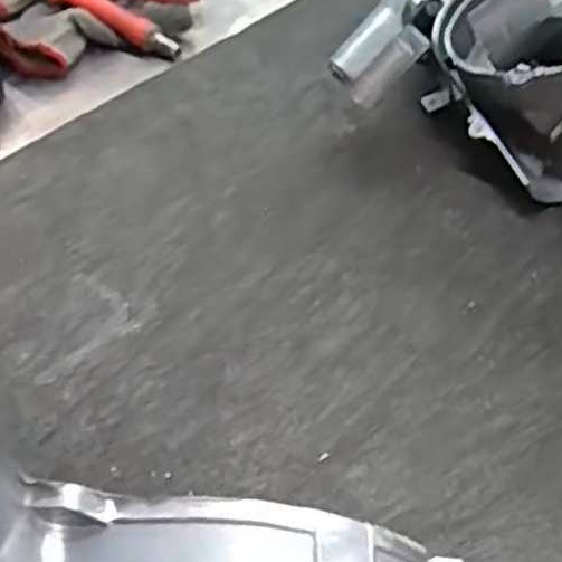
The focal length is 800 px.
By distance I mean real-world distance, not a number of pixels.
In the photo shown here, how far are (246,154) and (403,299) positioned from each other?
16.9cm

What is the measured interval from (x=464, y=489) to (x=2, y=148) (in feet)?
1.309

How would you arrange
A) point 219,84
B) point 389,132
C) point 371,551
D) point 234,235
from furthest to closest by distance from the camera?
point 219,84 > point 389,132 > point 234,235 > point 371,551

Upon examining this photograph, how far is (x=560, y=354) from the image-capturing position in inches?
15.44

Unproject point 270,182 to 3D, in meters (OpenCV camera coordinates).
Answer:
(-0.006, -0.062, 0.508)

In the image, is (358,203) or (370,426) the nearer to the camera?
(370,426)

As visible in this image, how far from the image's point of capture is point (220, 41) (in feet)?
2.093

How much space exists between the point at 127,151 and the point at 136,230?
89 millimetres

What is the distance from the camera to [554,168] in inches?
19.34

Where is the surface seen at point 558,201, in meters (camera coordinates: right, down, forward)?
(0.162, -0.046, 0.471)

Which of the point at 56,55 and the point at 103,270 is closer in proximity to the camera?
the point at 103,270

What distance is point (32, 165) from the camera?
21.16 inches

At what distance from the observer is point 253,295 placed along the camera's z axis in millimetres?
437

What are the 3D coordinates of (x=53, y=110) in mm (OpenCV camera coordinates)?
(-167, -125, 591)

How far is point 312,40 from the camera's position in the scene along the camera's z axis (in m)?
0.633

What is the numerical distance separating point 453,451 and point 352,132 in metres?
0.263

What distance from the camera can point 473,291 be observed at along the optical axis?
0.428m

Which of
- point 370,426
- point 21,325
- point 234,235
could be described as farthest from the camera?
point 234,235

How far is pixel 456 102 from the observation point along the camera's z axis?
0.540 meters

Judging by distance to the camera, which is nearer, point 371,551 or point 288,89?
point 371,551

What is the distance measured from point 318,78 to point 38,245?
24.6cm

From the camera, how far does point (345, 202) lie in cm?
49.1

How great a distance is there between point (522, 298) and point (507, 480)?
11.5 centimetres
